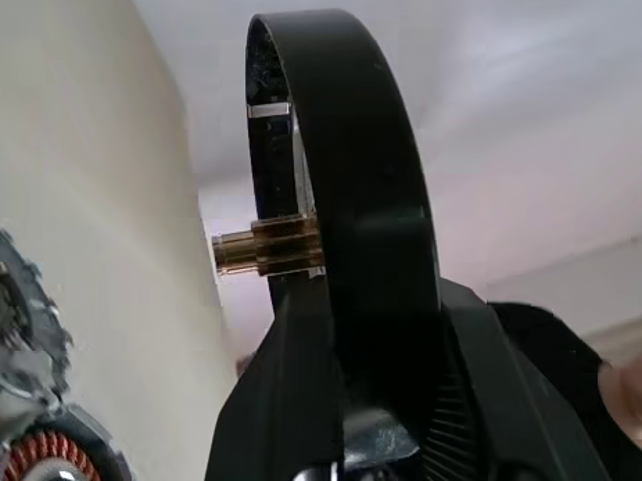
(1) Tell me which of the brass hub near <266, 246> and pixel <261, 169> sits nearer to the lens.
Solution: The brass hub near <266, 246>
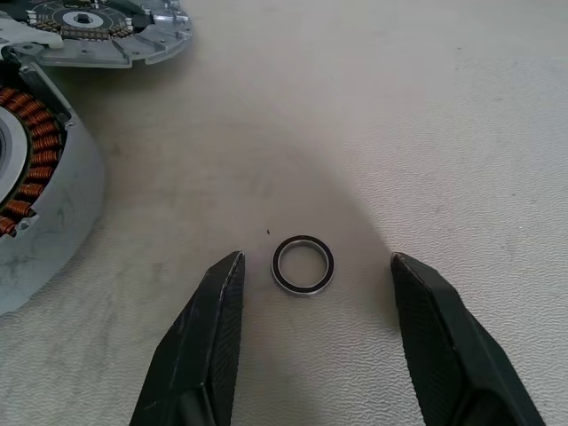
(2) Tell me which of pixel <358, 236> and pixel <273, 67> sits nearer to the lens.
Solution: Pixel <358, 236>
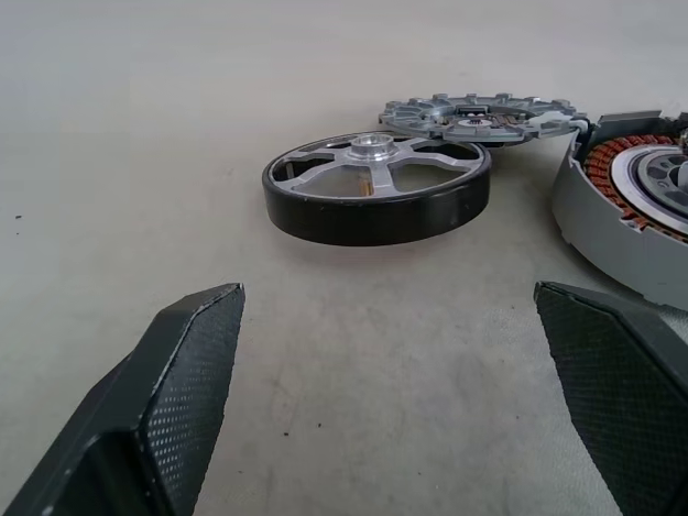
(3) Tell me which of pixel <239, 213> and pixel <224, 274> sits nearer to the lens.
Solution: Pixel <224, 274>
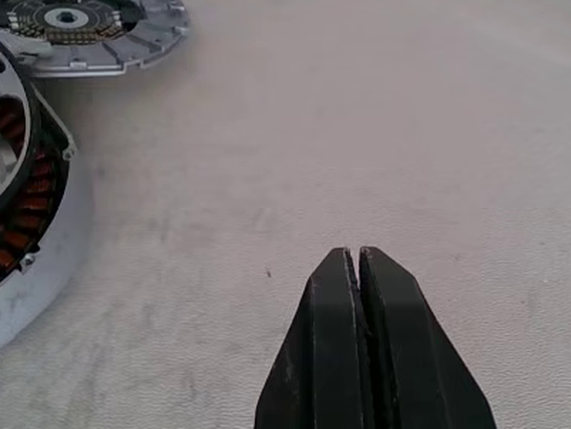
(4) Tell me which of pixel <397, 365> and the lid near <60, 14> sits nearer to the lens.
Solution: Pixel <397, 365>
